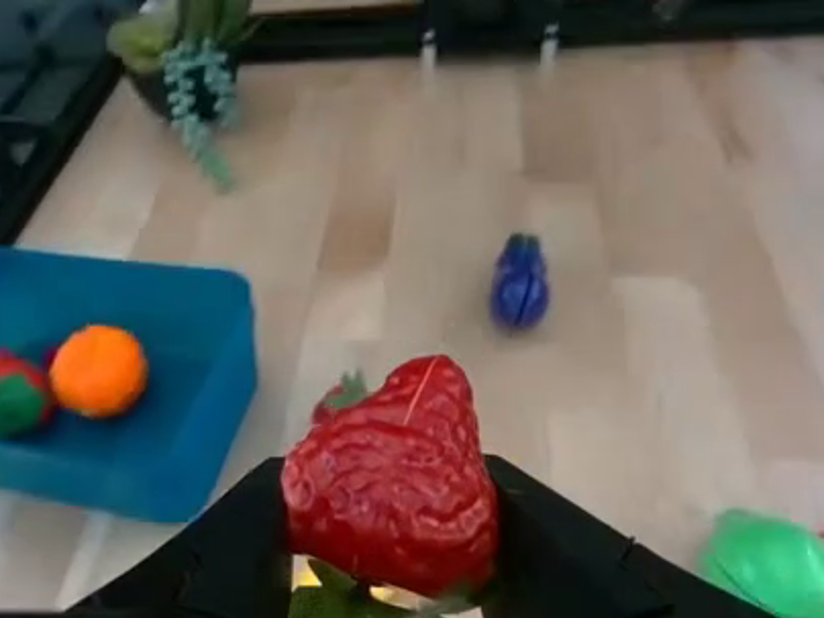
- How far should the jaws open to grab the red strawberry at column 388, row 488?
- roughly 2.7 centimetres
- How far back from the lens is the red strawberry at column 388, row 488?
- roughly 8.7 centimetres
